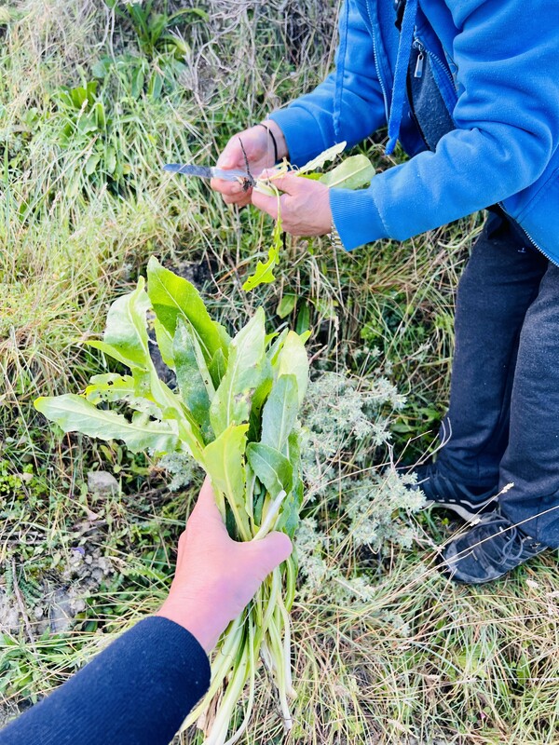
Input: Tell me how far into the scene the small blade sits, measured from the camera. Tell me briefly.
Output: 5.9 feet from the camera.
